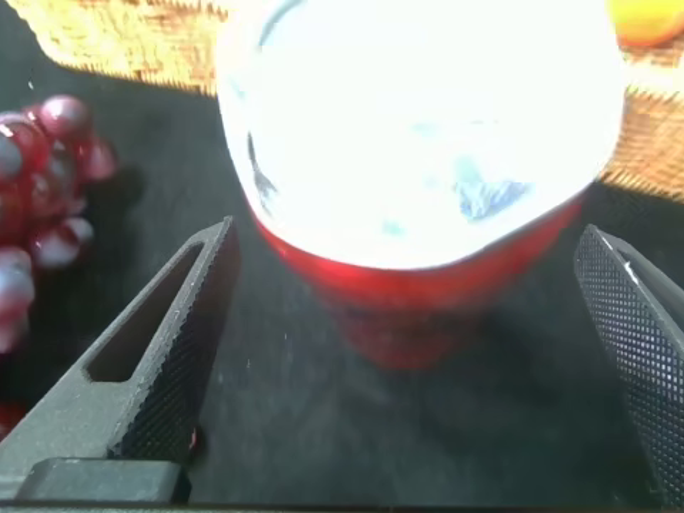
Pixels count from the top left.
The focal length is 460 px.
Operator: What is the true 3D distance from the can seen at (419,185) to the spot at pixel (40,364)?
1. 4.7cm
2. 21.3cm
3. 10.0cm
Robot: 2.
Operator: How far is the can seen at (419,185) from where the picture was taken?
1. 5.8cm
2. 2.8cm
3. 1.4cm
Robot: 1.
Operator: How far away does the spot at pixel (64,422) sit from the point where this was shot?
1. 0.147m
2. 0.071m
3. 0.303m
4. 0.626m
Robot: 2.
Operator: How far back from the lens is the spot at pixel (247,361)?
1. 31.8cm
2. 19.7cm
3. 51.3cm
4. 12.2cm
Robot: 2.
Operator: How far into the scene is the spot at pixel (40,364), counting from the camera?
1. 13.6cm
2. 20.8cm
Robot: 2.
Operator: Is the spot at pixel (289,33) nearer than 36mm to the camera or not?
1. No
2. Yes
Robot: 1.
